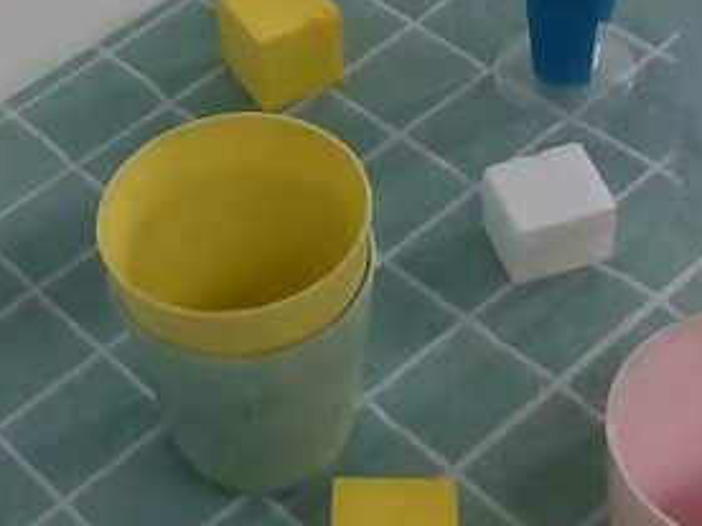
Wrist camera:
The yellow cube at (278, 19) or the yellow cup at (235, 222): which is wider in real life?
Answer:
The yellow cup
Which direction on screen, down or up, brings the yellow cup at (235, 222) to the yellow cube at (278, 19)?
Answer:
Up
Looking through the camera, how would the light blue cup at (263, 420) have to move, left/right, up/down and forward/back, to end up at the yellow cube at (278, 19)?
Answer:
Right by 1.2 cm; up by 14.7 cm; forward by 13.5 cm
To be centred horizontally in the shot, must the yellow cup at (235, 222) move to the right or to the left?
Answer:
Right
